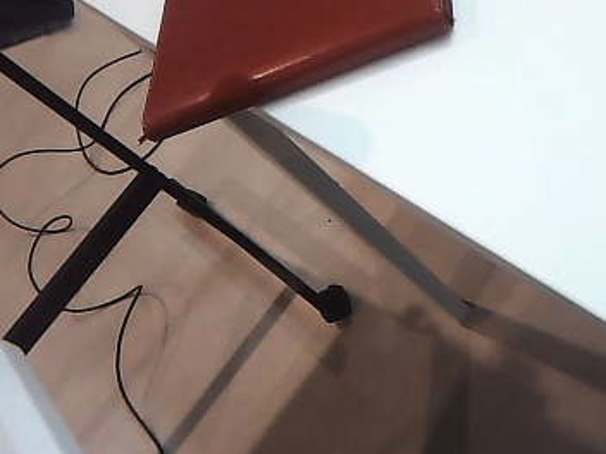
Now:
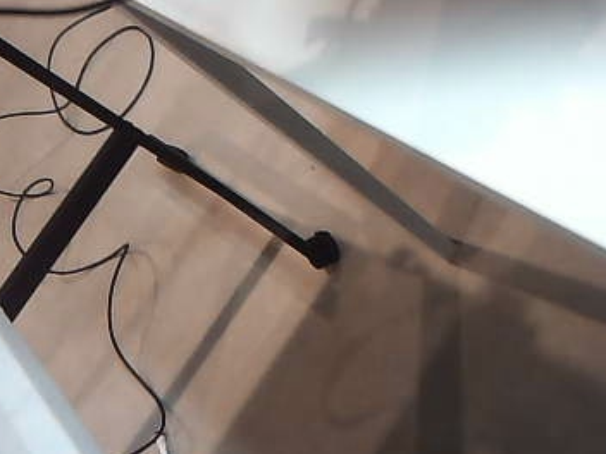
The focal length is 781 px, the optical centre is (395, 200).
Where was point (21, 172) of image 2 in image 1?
[41, 208]
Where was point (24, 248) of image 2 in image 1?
[40, 285]
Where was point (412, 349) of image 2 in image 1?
[419, 411]
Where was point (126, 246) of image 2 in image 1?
[140, 288]
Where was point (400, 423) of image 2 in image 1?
out of view
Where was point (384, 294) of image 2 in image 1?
[394, 353]
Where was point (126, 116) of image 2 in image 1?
[149, 158]
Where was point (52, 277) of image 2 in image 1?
[65, 315]
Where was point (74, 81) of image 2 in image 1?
[100, 122]
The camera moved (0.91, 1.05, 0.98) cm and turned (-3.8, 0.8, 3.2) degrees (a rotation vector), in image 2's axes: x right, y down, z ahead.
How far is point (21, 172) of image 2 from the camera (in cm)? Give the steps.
Match in image 1: (41, 208)
Lens distortion: small
With the camera's turn undone = (41, 208) rotated by (3.8, -0.8, -3.2) degrees = (27, 176)
Shift in x = 27 - 21 = 6 px, too small to triangulate
Depth ~ 194.0 cm
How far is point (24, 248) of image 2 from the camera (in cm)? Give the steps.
Match in image 1: (40, 285)
Lens distortion: small
With the camera's turn undone = (40, 285) rotated by (3.8, -0.8, -3.2) degrees = (33, 253)
Shift in x = 33 - 24 = 9 px, too small to triangulate
Depth ~ 181.0 cm
